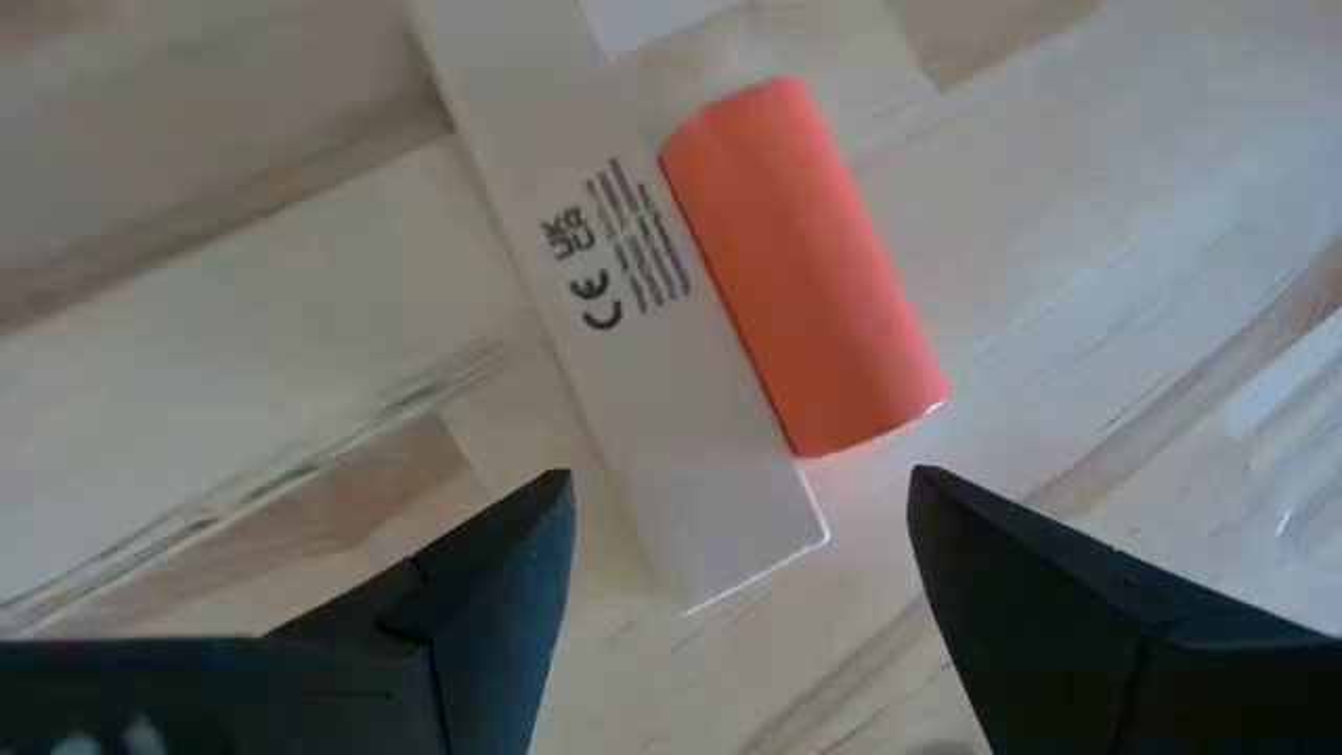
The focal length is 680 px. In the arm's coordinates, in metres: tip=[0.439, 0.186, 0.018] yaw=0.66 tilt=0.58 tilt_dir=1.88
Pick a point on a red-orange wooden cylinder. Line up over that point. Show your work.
Red-orange wooden cylinder: pixel (831, 334)
Where the gripper would land: (728, 494)
Error right in the image: about 0.015 m
Error up in the image: about 0.026 m
Image right, in the arm's axes = (cos(yaw), sin(yaw)) = (cos(0.66), sin(0.66)) = (0.790, 0.613)
Image up, in the arm's axes = (-sin(yaw), cos(yaw)) = (-0.613, 0.790)
Move = error right * image right + error up * image up = 0.015 * (0.790, 0.613) + 0.026 * (-0.613, 0.790) = (-0.004, 0.030) m
Goal = tip + move = (0.439, 0.186) + (-0.004, 0.030) = (0.435, 0.216) m
Distance to move = sqrt((-0.004)^2 + 0.030^2) = 0.030 m
Lined up before the move (within 0.02 m)? 0.030 >= 0.02, so no
